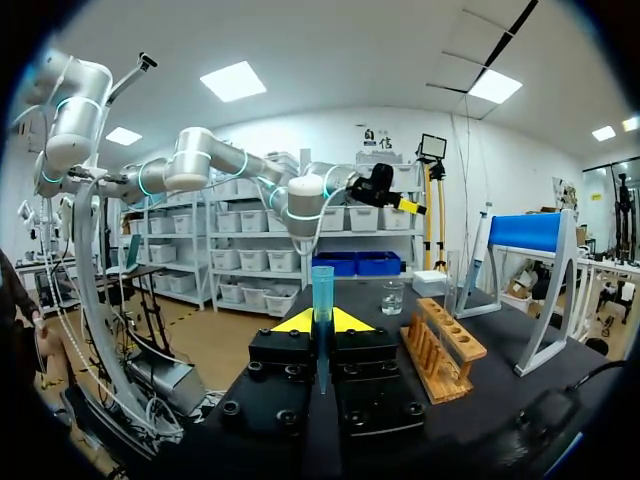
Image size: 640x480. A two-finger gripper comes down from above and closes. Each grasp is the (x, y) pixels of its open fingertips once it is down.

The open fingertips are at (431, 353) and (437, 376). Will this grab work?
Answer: No

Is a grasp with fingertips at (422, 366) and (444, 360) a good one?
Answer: Yes

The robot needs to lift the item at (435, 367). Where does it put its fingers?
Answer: [[420, 365], [450, 365]]

